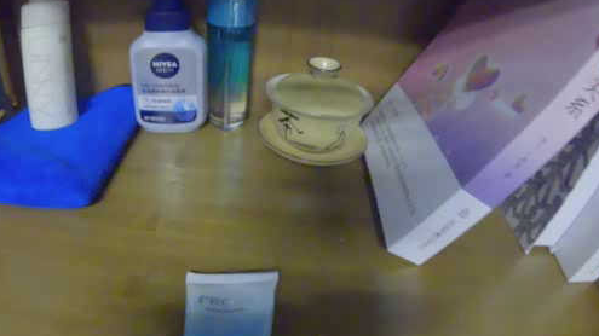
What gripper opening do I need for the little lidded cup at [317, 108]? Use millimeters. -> 66 millimeters
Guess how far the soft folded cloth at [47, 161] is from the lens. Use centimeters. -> 24.7 centimeters
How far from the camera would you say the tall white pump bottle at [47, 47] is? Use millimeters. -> 264 millimeters
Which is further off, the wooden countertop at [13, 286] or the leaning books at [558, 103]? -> the wooden countertop
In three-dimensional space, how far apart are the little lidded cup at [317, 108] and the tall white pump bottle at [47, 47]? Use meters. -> 0.223 meters
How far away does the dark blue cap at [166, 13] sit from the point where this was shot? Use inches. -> 9.9 inches
